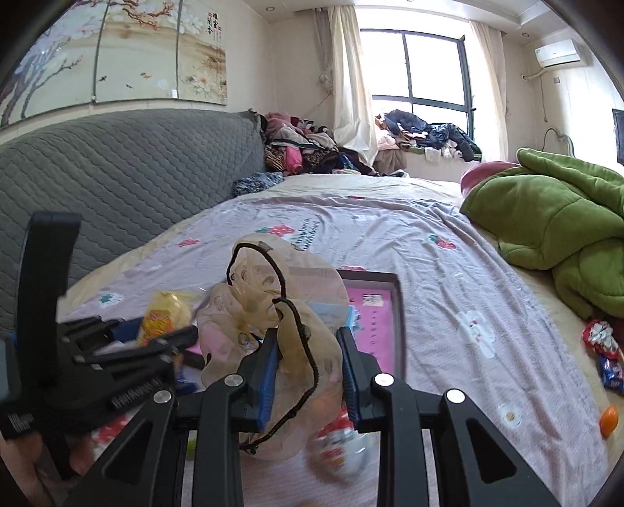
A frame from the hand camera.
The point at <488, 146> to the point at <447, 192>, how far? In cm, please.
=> 193.2 centimetres
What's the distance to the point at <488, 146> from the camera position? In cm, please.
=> 192.1 centimetres
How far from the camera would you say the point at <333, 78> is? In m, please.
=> 1.891 metres
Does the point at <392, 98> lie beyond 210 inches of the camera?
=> nope
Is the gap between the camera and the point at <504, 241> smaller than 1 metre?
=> yep
